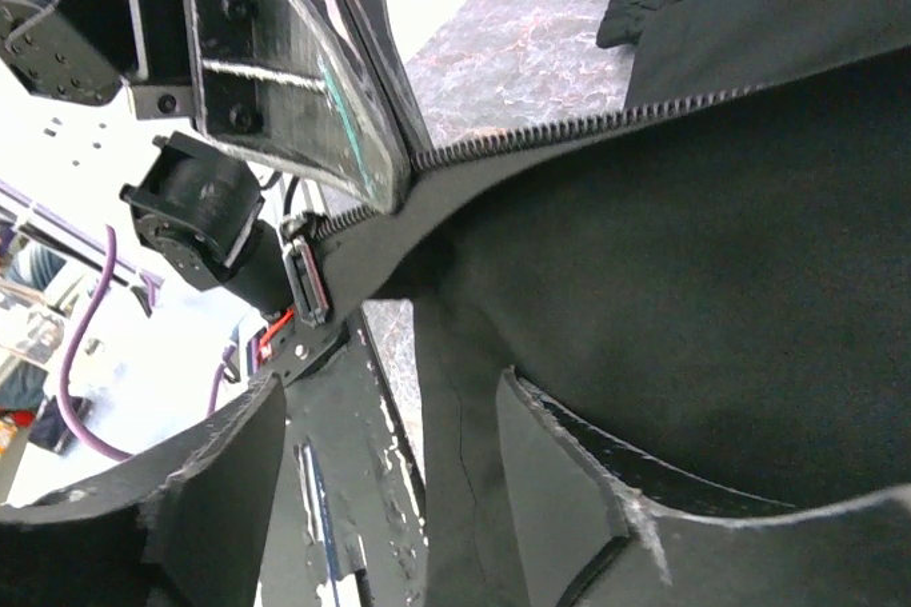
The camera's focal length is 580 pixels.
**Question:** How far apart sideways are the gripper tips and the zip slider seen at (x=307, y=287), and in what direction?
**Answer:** Looks like 0.9 inches left.

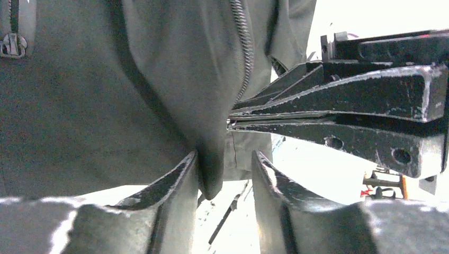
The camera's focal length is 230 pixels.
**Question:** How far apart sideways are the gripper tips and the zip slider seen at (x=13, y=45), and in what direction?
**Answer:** Looks like 4.5 inches left.

